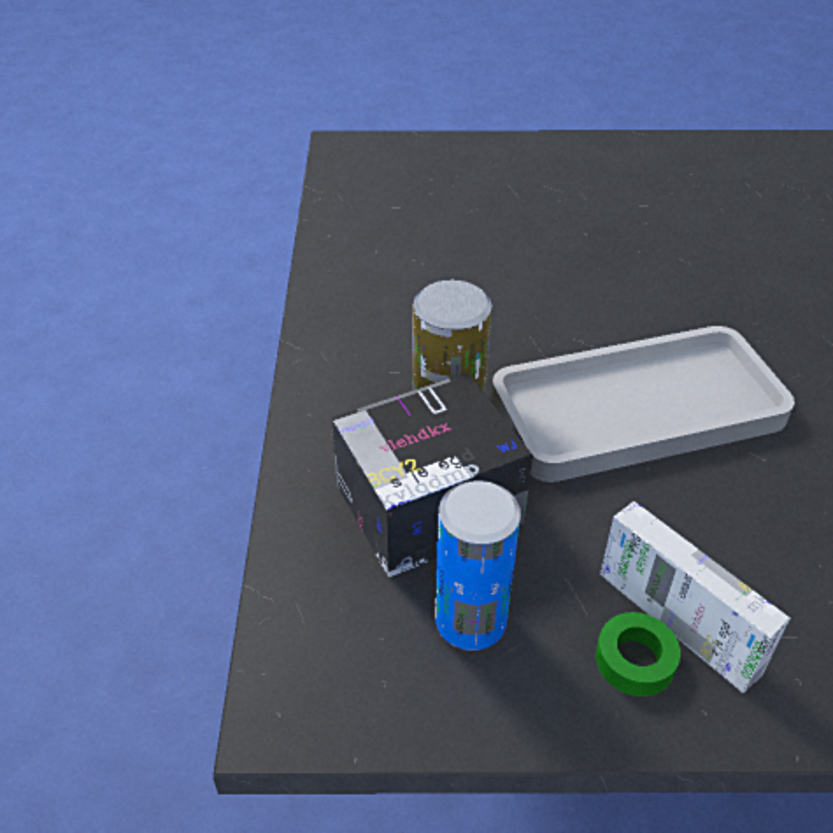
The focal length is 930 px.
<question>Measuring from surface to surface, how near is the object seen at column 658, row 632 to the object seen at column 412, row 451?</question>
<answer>0.116m</answer>
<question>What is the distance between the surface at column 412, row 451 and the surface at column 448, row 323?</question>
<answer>0.119m</answer>
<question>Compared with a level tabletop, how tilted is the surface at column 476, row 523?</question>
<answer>0°</answer>
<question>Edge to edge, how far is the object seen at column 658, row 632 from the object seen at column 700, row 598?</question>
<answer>0.009m</answer>
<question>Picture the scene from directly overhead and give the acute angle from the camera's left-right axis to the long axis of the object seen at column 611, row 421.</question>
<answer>16°</answer>
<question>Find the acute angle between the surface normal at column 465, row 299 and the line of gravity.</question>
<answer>0°</answer>
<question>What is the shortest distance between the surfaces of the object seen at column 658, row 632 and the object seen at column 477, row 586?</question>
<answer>0.067m</answer>
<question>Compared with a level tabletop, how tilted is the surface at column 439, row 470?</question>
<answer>0°</answer>
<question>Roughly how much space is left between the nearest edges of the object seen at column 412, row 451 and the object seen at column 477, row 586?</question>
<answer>0.037m</answer>
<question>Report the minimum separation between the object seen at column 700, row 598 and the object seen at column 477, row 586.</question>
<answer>0.085m</answer>
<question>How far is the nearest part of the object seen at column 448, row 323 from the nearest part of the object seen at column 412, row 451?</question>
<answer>0.016m</answer>
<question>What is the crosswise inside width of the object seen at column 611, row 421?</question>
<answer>0.109m</answer>
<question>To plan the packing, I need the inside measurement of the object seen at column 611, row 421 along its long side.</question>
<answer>0.237m</answer>
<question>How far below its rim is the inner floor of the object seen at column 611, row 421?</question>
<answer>0.015m</answer>
